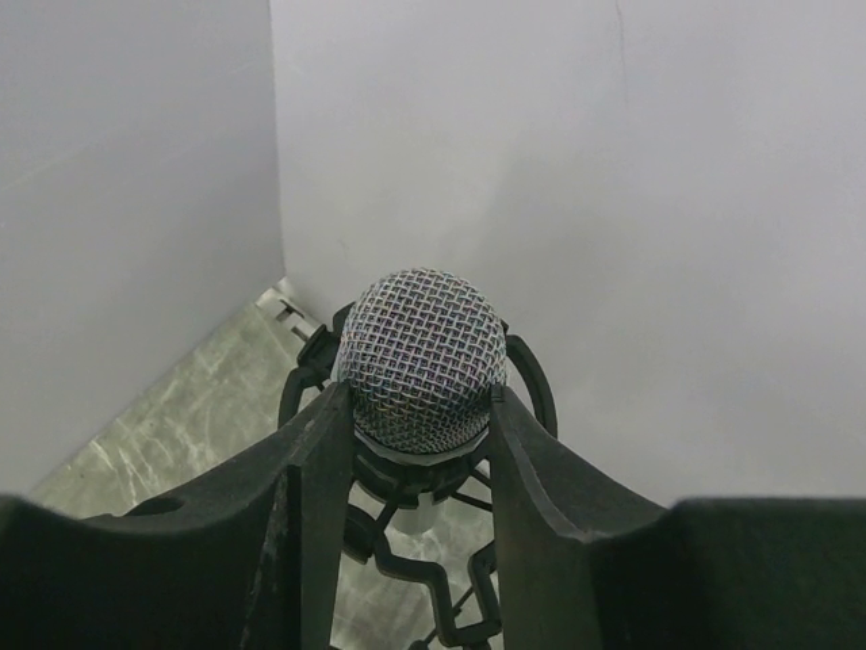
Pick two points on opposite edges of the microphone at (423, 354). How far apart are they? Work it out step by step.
True size ≈ 6.9 cm
Opposite edges: (379, 500), (448, 274)
Size in the image = √((448 − 379)² + (500 − 274)²) = 236 px
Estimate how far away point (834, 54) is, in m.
0.189
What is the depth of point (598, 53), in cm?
23.3
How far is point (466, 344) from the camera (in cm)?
14.8
